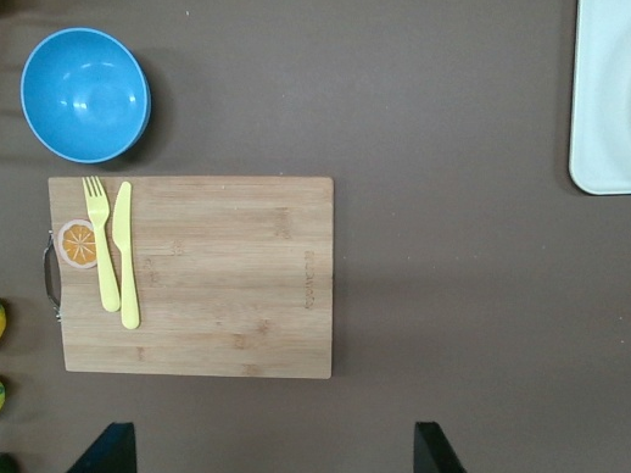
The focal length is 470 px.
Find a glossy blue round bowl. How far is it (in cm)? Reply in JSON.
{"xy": [84, 84], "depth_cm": 52.2}
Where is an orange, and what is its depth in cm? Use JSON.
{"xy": [76, 235], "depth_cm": 55.2}
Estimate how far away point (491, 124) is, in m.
0.523
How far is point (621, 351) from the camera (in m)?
0.557
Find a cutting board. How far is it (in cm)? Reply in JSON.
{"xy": [233, 251], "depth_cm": 54.6}
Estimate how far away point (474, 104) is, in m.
0.520
